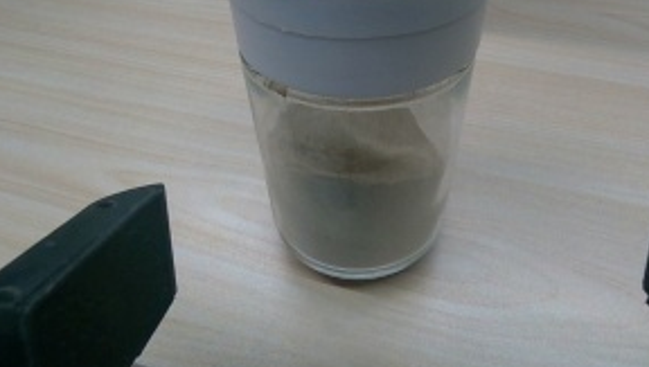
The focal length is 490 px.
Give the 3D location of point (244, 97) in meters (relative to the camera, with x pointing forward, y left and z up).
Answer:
(0.232, 0.037, 0.040)

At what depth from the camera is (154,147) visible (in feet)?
0.688

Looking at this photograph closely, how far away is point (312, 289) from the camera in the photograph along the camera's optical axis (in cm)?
15.4

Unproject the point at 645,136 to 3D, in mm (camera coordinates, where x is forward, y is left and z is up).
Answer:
(197, -137, 20)

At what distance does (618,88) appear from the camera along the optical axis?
0.725 ft

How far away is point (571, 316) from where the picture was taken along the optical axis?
14.1cm

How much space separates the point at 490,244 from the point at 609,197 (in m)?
0.053

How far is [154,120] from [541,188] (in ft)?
0.545

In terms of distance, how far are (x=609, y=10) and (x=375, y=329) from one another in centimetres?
24.8

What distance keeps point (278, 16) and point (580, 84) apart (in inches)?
7.72

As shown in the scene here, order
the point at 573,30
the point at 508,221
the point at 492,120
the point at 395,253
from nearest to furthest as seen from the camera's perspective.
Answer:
the point at 395,253, the point at 508,221, the point at 492,120, the point at 573,30

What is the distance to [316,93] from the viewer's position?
0.090m

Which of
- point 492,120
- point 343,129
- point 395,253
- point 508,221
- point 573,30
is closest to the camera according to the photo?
point 343,129

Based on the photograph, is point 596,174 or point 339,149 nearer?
point 339,149

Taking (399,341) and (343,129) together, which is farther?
(399,341)

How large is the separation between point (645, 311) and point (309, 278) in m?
0.102

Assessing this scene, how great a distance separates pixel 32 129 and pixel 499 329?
209 millimetres

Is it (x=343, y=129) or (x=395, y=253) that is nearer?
(x=343, y=129)

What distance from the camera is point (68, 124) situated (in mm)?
225

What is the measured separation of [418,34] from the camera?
80 mm

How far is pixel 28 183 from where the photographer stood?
20.0 cm

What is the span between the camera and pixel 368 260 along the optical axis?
0.442 feet

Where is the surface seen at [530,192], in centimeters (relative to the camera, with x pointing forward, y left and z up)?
(17.8, -7.7, -0.3)
